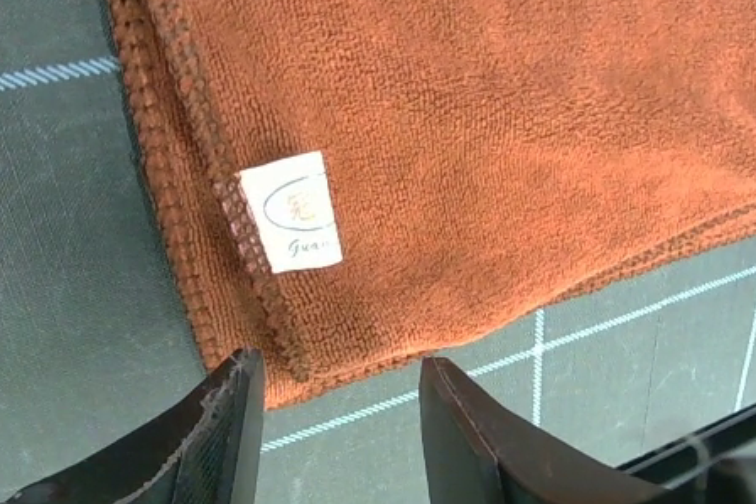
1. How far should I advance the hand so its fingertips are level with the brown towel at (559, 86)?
Approximately 0.070 meters.
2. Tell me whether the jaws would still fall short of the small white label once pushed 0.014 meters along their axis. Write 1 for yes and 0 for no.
1
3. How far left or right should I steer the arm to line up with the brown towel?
0.057 meters right.
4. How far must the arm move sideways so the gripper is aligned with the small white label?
0.012 meters left.
